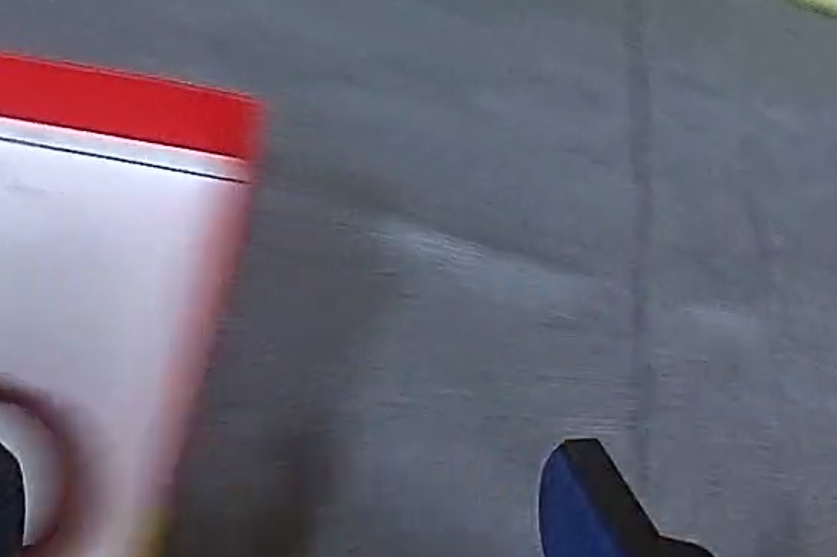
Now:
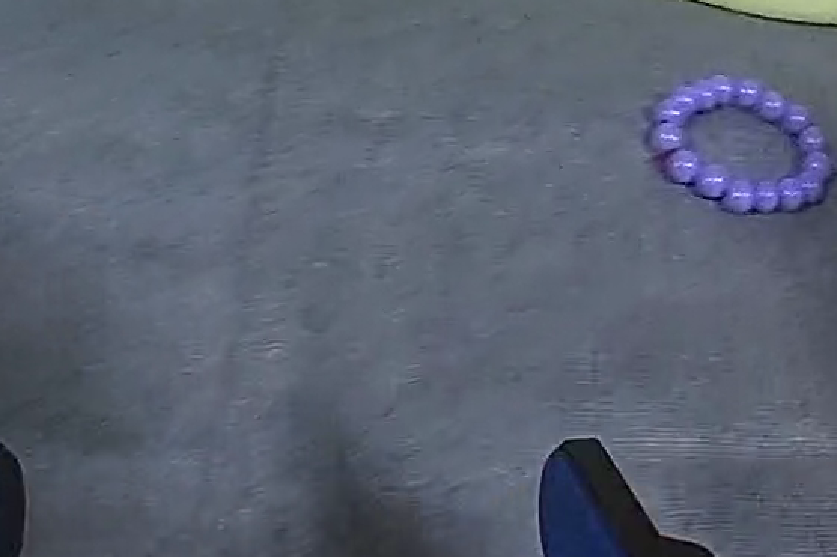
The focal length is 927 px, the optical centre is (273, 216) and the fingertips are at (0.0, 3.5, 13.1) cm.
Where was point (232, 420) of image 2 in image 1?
[644, 261]
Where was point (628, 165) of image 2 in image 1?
out of view
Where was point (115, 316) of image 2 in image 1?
[553, 185]
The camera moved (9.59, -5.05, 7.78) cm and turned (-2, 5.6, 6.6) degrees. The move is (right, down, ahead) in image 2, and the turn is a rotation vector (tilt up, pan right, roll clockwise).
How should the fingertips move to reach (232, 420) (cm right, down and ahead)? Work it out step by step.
Match in image 1: (644, 261)
Lens distortion: too large to triangulate
Depth ≈ 19.2 cm
Right of the camera = (x - centre x) · depth / focal length = (232 - 273) · 19.2 / 927 = -0.8 cm
Down from the camera = (y - centre y) · depth / focal length = (420 - 216) · 19.2 / 927 = 4.2 cm
Offset = (right, down, depth) - fingertips = (-0.8, 4.2, 19.2) - (0.0, 3.5, 13.1) = (-0.8, 0.7, 6.1) cm
Between the fingers? no
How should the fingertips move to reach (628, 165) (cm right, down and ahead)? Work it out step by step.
Match in image 1: out of view, so can't triangulate
Depth ≈ 25.1 cm
Right of the camera ≈ 10.2 cm
Down from the camera ≈ -1.5 cm
Offset = (right, down, depth) - fingertips = (10.2, -1.5, 25.1) - (0.0, 3.5, 13.1) = (10.2, -5.0, 12.0) cm
Between the fingers? no
